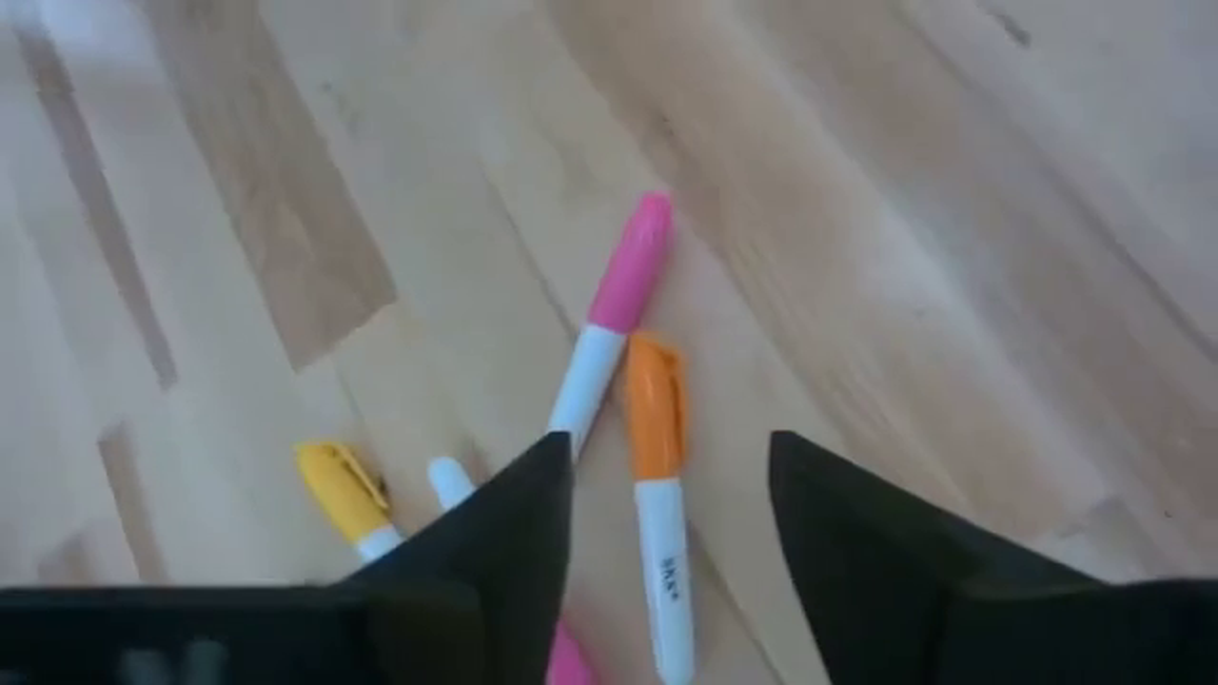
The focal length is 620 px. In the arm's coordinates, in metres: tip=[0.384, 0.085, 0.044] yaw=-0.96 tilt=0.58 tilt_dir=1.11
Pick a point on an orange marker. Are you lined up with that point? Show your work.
Orange marker: pixel (655, 497)
Spot straight below the gripper: (714, 446)
Error right in the picture ≈ -0.014 m
Error up in the picture ≈ -0.013 m
Picture right, in the arm's axes = (cos(yaw), sin(yaw)) = (cos(-0.96), sin(-0.96)) = (0.574, -0.819)
Picture up, in the arm's axes = (-sin(yaw), cos(yaw)) = (0.819, 0.574)
Move = error right · picture right + error up · picture up = -0.014 · (0.574, -0.819) + (-0.013) · (0.819, 0.574) = (-0.019, 0.004) m
Goal = tip + move = (0.384, 0.085) + (-0.019, 0.004) = (0.365, 0.089) m
Length of the move = √((-0.019)² + 0.004²) = 0.019 m
Lined up (within 0.02 m)? 0.019 < 0.02, so yes
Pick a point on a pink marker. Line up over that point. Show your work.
Pink marker: pixel (609, 313)
Spot straight below the gripper: (714, 446)
Error right in the picture ≈ -0.025 m
Error up in the picture ≈ 0.034 m
Picture right, in the arm's axes = (cos(yaw), sin(yaw)) = (cos(-0.96), sin(-0.96)) = (0.574, -0.819)
Picture up, in the arm's axes = (-sin(yaw), cos(yaw)) = (0.819, 0.574)
Move = error right · picture right + error up · picture up = -0.025 · (0.574, -0.819) + 0.034 · (0.819, 0.574) = (0.013, 0.040) m
Goal = tip + move = (0.384, 0.085) + (0.013, 0.040) = (0.397, 0.125) m
Length of the move = √(0.013² + 0.040²) = 0.042 m
Lined up before the move (within 0.02 m)? 0.042 ≥ 0.02, so no
